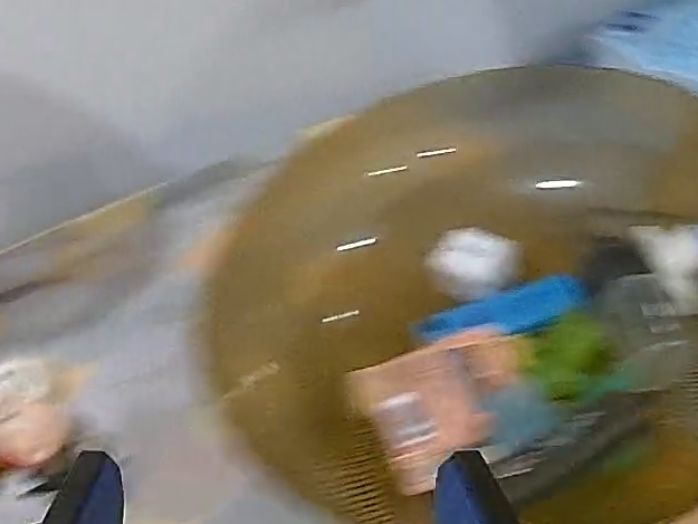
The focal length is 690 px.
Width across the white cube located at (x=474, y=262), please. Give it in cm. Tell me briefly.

Measured across, the white cube located at (x=474, y=262) comes to 4.6 cm.

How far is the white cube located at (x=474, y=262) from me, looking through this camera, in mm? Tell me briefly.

The camera is separated from the white cube located at (x=474, y=262) by 324 mm.

